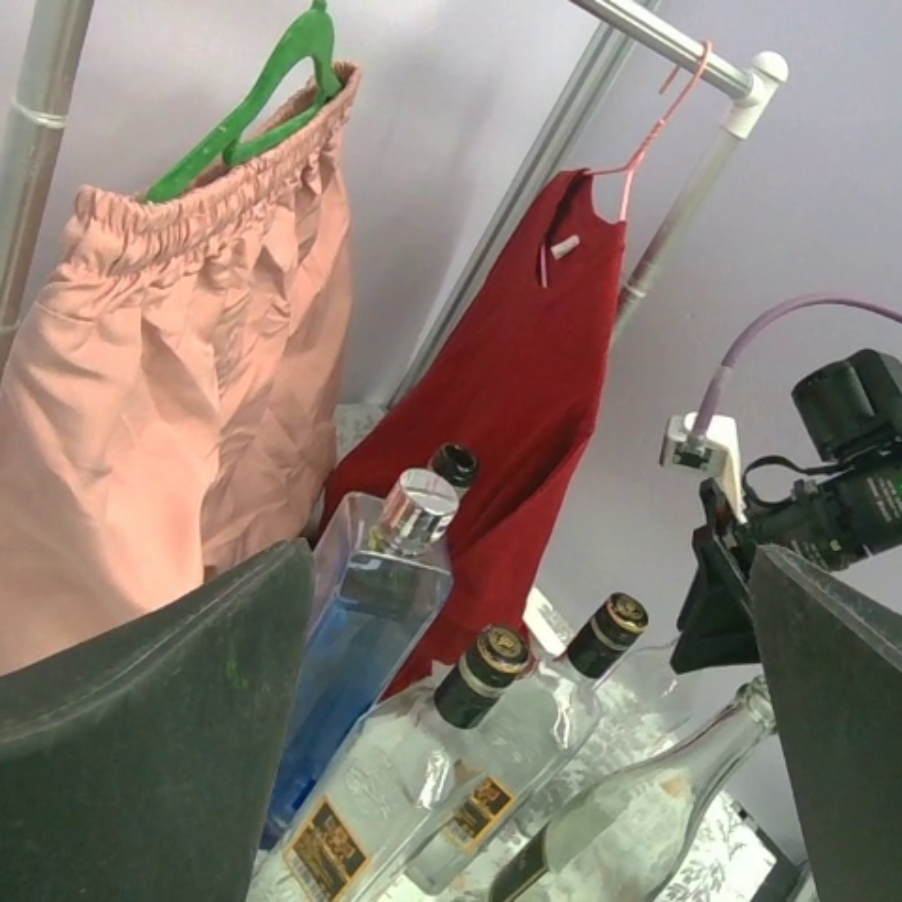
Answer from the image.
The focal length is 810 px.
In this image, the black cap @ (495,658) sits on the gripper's left.
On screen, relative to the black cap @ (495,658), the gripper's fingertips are higher.
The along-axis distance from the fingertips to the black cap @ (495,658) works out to 4 inches.
